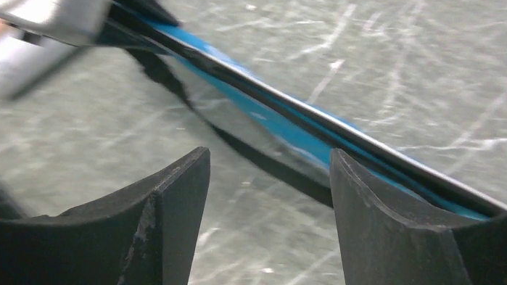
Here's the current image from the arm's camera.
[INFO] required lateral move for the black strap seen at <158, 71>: left
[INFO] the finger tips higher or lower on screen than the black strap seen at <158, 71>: lower
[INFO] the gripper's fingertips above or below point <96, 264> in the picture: above
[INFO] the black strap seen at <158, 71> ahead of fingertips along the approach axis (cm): 13
